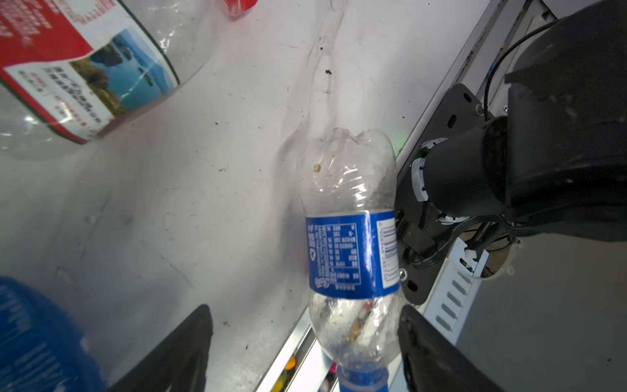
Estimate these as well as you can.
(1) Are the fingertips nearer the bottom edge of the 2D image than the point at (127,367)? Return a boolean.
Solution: False.
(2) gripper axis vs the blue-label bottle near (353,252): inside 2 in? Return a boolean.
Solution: True
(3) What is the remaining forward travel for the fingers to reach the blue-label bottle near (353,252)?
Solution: 1.2 in.
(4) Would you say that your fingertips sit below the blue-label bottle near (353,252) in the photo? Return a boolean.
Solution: True.
